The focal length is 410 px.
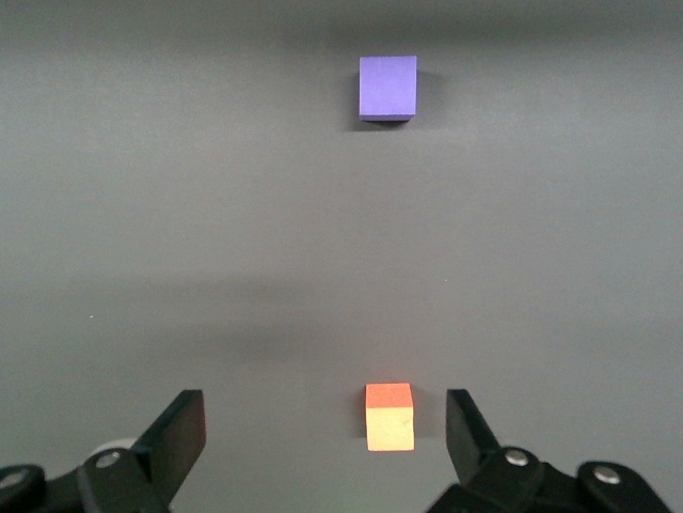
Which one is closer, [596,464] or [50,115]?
[596,464]

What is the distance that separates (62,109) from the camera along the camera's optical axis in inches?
20.96

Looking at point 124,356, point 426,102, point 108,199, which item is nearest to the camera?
point 426,102

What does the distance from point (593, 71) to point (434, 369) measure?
1.391ft

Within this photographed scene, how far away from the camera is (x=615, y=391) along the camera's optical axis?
56.7 cm

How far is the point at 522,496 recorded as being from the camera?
0.299ft

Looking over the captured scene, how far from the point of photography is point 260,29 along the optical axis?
500 millimetres

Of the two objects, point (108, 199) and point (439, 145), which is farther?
point (108, 199)

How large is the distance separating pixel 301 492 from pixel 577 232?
0.54 meters

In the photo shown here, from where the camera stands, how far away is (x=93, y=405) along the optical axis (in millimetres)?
618

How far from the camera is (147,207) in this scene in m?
0.55

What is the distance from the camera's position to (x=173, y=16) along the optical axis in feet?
1.65

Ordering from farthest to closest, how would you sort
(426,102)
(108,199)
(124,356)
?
(124,356)
(108,199)
(426,102)

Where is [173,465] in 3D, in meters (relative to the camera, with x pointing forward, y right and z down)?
(0.128, -0.053, 0.065)

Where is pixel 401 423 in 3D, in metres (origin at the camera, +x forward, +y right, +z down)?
(0.537, 0.075, 0.216)

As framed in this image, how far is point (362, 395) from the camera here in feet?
1.94

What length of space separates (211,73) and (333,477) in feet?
1.94

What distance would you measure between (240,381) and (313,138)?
0.35 metres

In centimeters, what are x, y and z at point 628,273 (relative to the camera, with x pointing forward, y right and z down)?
(53.3, 37.0, 1.9)

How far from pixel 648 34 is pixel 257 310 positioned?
586mm

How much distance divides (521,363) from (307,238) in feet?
1.11

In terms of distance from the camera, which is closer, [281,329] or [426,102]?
[426,102]

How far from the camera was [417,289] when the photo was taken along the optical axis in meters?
0.55
